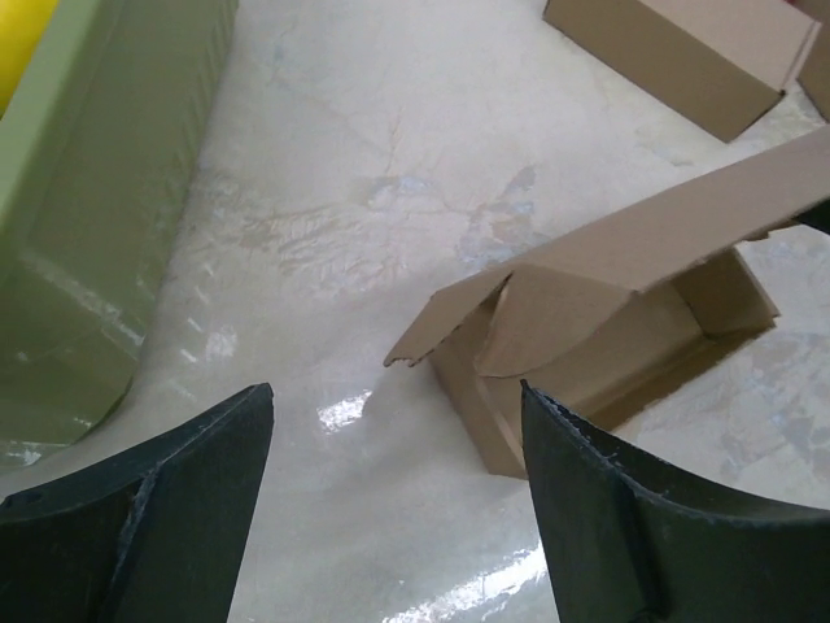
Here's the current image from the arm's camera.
1. In a straight line, is the cardboard box near (x=509, y=325) within 0.027 metres of where the gripper's fingertips are? True or false?
false
2. Moving forward 0.04 metres, would the gripper's fingertips go farther than the green tub near (x=101, y=126)? True or false?
false
3. Ignoring horizontal offset, is the cardboard box near (x=509, y=325) down or up from the green tub near (x=101, y=126) in the frame?
down
4. Which way, right or left, must a person slide the green tub near (x=101, y=126) in this image to put it in line with the gripper?
right
